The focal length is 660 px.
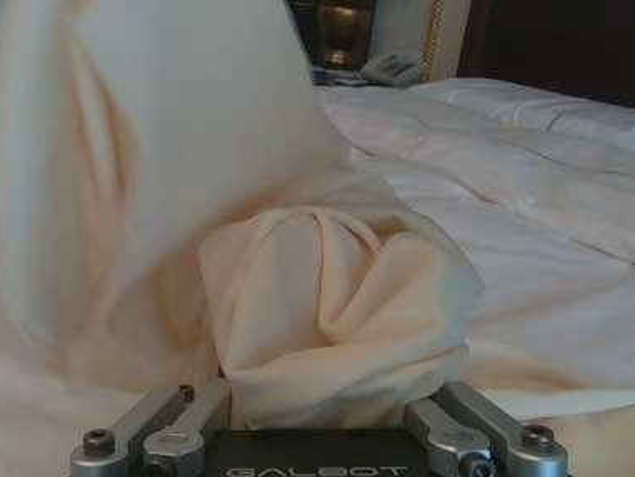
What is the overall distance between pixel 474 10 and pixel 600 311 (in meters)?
1.854

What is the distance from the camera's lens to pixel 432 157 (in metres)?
1.215

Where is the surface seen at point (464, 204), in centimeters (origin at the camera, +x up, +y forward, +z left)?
(5.3, 102.4, -22.2)

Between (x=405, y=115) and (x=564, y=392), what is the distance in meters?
1.006

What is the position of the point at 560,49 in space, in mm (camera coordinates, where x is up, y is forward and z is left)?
(592, 2102, -757)

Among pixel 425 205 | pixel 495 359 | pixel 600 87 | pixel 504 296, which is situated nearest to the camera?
pixel 495 359

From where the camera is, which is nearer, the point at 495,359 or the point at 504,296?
the point at 495,359

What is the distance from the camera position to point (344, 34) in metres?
2.620

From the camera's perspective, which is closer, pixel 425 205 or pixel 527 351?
pixel 527 351

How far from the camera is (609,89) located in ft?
6.566

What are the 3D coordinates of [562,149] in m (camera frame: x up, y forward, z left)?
(0.165, 1.247, -0.449)

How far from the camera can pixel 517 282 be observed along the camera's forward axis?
769 millimetres

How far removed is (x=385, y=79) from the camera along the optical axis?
2.412 metres

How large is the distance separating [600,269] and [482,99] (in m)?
1.117

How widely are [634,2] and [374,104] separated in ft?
2.935

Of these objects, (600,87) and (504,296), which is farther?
(600,87)

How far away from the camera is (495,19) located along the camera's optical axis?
2278mm

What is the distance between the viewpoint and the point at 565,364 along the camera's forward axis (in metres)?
0.603

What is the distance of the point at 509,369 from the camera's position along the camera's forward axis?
0.561m

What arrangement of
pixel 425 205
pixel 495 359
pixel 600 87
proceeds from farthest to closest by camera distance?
pixel 600 87
pixel 425 205
pixel 495 359

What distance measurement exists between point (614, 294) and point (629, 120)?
1.110 metres

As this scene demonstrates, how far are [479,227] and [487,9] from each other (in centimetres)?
162.0

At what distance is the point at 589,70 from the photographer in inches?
80.21
